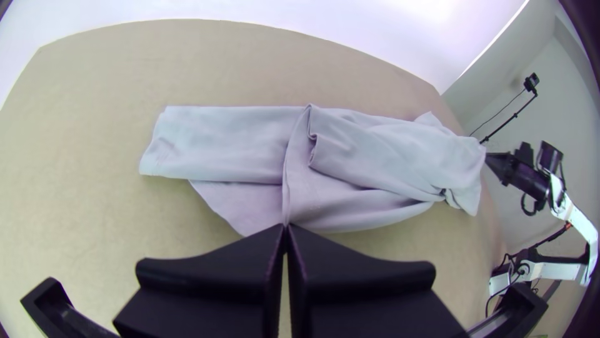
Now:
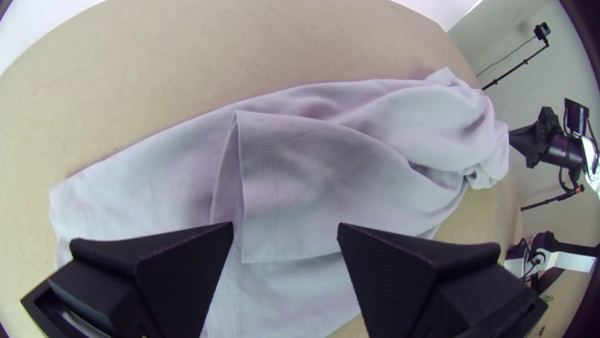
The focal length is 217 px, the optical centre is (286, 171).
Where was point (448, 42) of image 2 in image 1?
[442, 104]
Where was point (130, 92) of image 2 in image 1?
[223, 85]
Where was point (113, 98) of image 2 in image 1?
[209, 84]
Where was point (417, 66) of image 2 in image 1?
[409, 114]
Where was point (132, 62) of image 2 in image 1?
[223, 67]
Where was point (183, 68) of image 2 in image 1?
[259, 82]
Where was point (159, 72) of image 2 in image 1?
[244, 80]
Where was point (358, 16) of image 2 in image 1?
[368, 75]
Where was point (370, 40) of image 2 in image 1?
[375, 93]
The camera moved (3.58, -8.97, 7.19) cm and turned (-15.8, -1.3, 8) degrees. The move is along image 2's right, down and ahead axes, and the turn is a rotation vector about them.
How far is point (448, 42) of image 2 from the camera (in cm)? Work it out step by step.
Same point in image 1: (442, 104)
Lens distortion: too large to triangulate
Estimated depth ≈ 40.7 cm
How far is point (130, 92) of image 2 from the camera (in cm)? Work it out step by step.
Same point in image 1: (223, 85)
Lens distortion: too large to triangulate
Estimated depth ≈ 13.0 cm
